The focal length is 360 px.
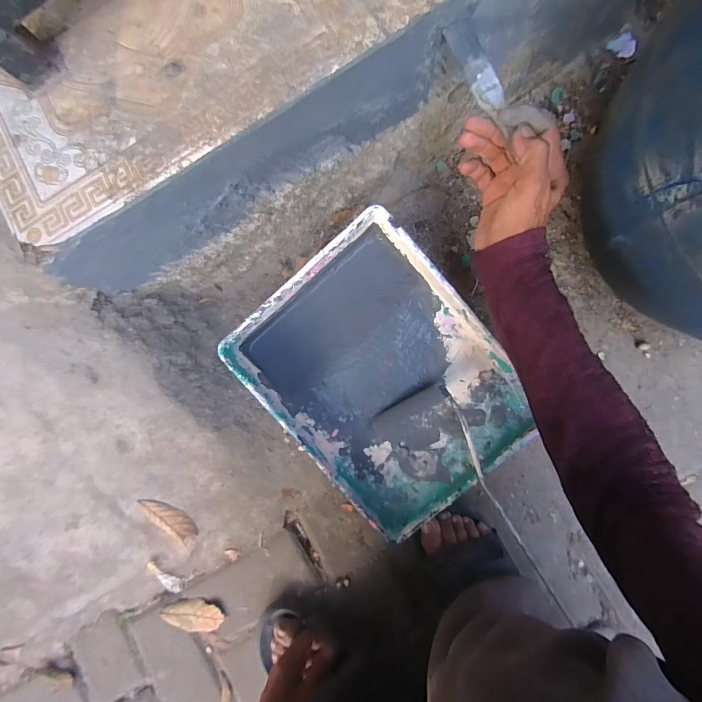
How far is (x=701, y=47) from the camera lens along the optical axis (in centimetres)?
24.3

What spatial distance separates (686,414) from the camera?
0.48 m

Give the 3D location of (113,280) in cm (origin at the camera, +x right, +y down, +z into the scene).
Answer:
(-28.3, -8.4, 43.1)

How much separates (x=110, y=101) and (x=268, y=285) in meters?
0.27

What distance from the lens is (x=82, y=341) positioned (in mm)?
445

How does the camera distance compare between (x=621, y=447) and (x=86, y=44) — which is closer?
(x=621, y=447)

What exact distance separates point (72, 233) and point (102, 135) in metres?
0.10

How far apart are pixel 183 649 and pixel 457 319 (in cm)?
64.5

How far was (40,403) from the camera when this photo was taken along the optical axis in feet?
1.51

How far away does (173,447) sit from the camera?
512 mm

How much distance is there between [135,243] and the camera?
15.52 inches

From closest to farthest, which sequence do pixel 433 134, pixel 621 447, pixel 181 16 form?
pixel 621 447 → pixel 181 16 → pixel 433 134

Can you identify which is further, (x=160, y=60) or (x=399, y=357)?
(x=399, y=357)

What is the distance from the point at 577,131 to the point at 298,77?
1.312 ft

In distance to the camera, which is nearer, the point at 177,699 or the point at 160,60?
the point at 160,60

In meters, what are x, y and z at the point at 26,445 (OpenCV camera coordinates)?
(-0.431, 0.126, 0.480)

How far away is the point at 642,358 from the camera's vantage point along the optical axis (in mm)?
489

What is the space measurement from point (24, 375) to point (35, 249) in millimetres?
180

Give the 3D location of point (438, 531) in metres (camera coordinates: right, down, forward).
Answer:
(0.118, 0.243, 0.487)

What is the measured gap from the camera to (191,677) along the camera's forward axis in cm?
54.8

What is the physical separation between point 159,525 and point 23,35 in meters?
0.58

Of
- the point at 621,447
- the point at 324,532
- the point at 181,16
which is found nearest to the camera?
the point at 621,447

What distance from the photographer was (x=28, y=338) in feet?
1.42
